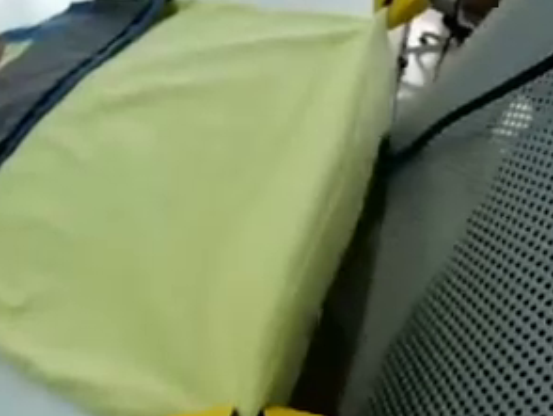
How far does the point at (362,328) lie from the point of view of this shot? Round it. 16 centimetres
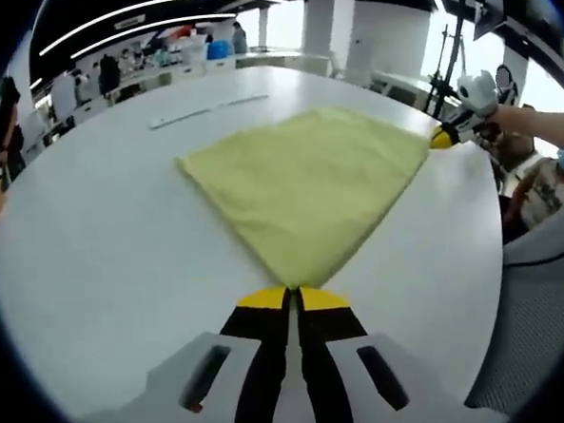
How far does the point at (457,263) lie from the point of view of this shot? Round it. 13 centimetres
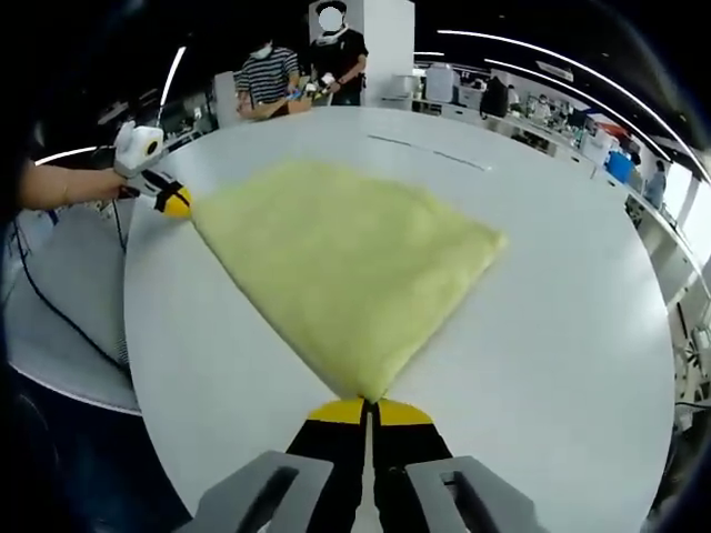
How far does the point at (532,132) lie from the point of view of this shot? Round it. 138 centimetres
